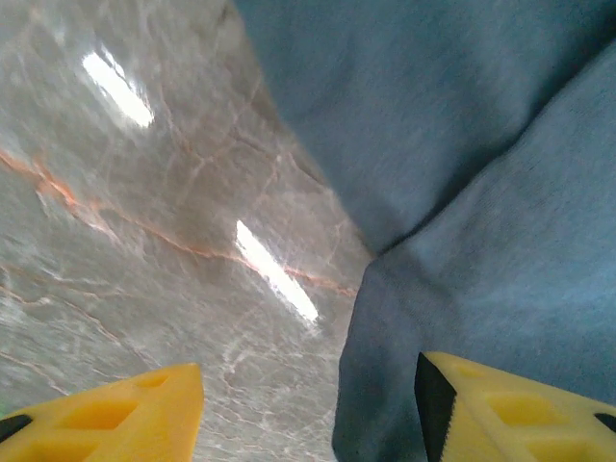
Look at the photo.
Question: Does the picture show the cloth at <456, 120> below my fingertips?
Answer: no

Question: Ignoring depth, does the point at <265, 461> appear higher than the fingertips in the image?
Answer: no

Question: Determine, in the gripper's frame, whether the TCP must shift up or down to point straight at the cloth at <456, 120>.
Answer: up

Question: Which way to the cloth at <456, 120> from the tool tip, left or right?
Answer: right

